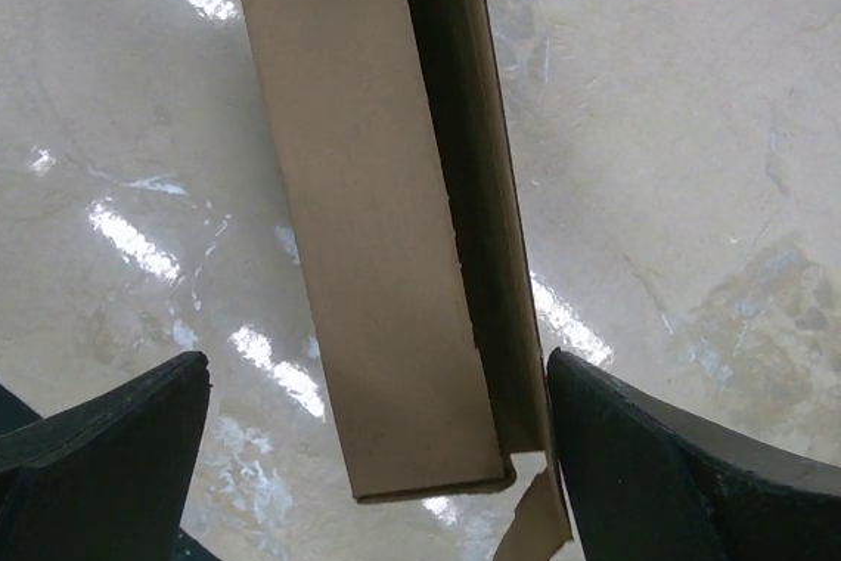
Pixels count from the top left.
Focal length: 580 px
How far into the scene is the box at x=371, y=25, counting from the camera (cm)?
16.6 centimetres

